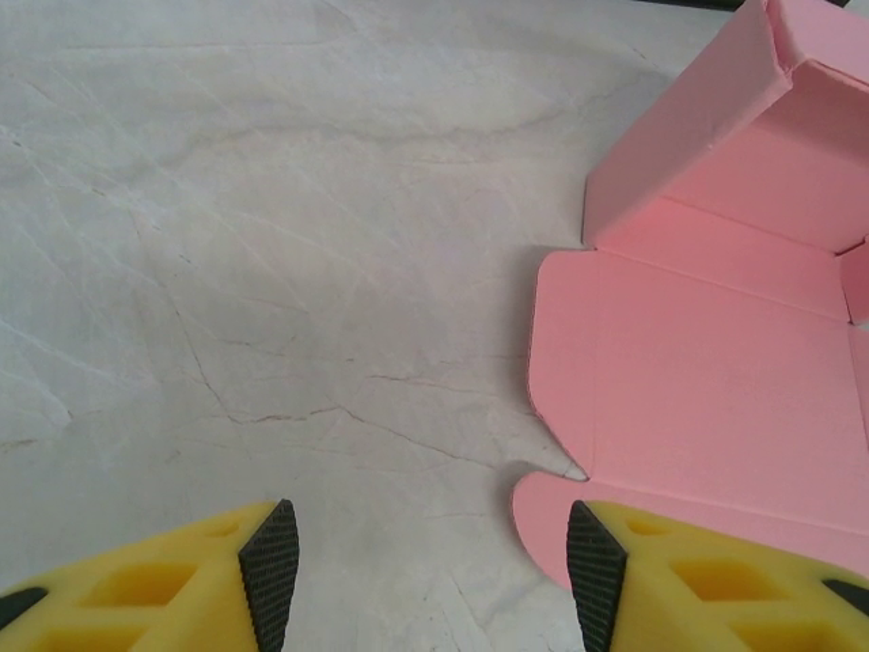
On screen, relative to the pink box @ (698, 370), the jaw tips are lower.
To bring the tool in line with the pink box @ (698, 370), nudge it right.
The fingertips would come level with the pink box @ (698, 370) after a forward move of 13.2 cm.
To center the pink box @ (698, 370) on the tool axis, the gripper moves 11.8 cm to the right and 4.6 cm down.
